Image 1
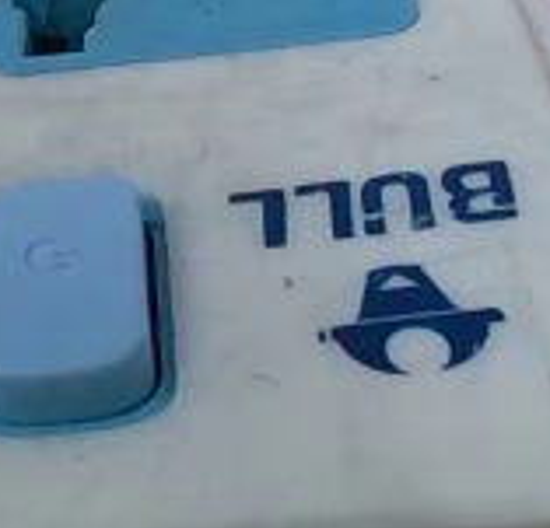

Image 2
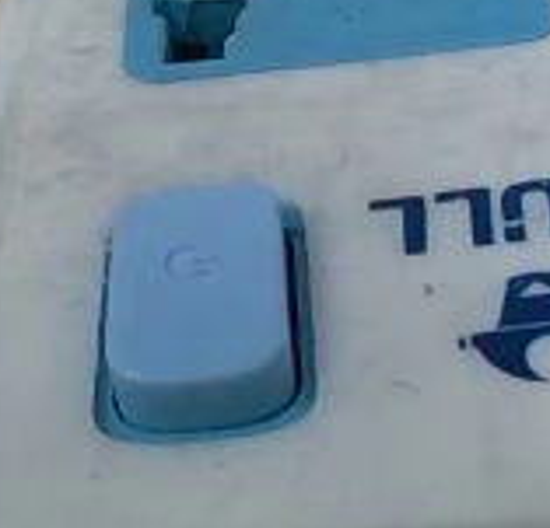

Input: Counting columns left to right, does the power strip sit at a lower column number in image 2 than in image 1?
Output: No.
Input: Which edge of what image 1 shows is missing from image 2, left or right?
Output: Right.
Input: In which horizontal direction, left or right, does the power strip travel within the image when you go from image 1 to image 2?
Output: Right.
